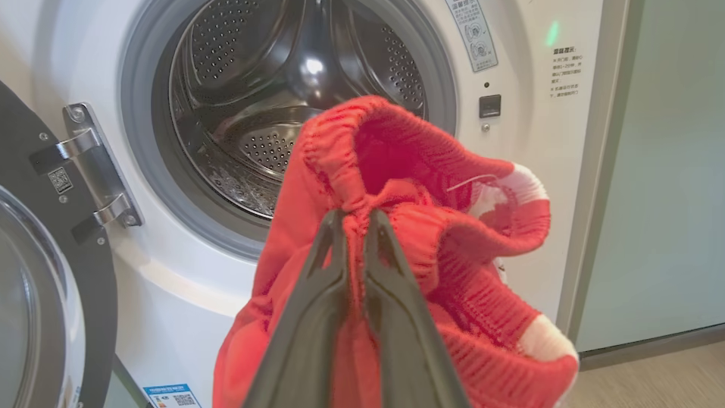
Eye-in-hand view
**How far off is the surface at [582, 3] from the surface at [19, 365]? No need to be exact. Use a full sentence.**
A string stretched from the surface at [19, 365] to the surface at [582, 3] would measure 554 millimeters.

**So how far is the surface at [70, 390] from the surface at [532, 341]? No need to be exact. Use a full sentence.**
The 3D distance between the surface at [70, 390] and the surface at [532, 341] comes to 313 millimeters.

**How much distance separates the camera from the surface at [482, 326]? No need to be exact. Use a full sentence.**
The distance from the camera to the surface at [482, 326] is 116 millimeters.

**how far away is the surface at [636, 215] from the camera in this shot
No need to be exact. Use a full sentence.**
In camera coordinates, the surface at [636, 215] has a depth of 436 millimeters.

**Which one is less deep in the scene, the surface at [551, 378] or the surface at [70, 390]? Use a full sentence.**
From the camera's viewpoint, the closer of the surface at [551, 378] and the surface at [70, 390] is the surface at [551, 378].

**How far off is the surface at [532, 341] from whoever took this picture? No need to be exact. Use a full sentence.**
The distance between the lens and the surface at [532, 341] is 112 millimeters.

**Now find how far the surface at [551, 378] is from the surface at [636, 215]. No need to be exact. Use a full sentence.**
The distance of the surface at [636, 215] from the surface at [551, 378] is about 441 millimeters.

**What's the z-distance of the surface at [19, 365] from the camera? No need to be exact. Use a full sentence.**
The surface at [19, 365] sits 295 millimeters from the camera.

